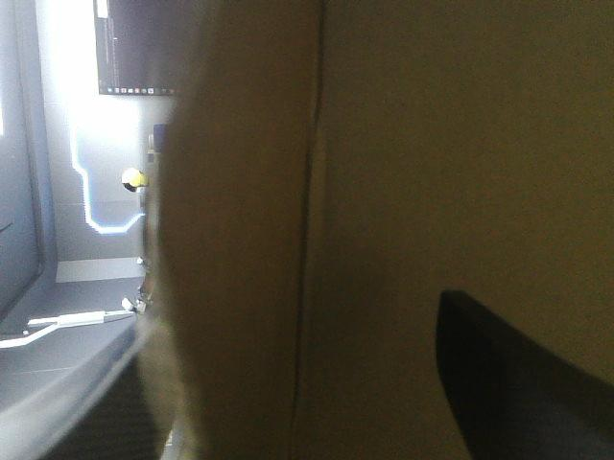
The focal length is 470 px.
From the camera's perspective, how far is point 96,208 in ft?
20.806

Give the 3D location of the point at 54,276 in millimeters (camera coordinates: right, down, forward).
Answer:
(-3230, 912, 6216)

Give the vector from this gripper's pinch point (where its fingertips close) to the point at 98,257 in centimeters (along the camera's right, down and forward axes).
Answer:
(-280.4, 66.8, 641.7)

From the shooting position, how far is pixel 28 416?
7.1 cm

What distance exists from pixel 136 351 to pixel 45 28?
6725mm

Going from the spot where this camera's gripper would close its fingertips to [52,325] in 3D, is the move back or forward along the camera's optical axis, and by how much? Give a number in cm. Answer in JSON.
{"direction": "forward", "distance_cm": 217.5}

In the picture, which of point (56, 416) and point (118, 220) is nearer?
point (56, 416)

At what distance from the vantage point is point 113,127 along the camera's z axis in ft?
20.031

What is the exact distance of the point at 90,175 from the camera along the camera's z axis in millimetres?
6226

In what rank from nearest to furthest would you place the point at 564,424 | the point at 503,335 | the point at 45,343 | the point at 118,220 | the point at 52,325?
the point at 564,424 < the point at 503,335 < the point at 52,325 < the point at 45,343 < the point at 118,220

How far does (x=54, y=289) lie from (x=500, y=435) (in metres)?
6.752

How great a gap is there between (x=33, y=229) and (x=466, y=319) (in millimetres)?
6827

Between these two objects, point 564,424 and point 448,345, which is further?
point 448,345

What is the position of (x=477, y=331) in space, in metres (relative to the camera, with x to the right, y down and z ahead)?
(0.035, 0.025, 0.095)

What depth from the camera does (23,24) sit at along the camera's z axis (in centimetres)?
555.0

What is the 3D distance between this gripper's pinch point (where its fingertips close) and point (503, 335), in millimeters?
47

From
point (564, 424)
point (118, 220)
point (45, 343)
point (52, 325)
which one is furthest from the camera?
point (118, 220)

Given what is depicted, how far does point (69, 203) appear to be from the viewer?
628.4 centimetres

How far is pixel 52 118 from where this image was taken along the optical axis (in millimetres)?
5978

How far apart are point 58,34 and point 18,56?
0.507 m

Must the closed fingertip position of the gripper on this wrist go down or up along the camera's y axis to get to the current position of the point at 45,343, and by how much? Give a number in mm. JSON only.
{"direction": "down", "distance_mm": 1271}

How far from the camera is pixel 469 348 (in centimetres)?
9.9

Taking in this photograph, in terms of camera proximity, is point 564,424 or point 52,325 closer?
point 564,424

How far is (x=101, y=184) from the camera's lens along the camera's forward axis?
6.269 meters

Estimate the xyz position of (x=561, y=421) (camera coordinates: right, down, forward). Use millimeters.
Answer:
(36, 30, 66)

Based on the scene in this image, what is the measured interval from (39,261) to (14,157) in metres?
1.435

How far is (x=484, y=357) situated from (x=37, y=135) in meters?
6.754
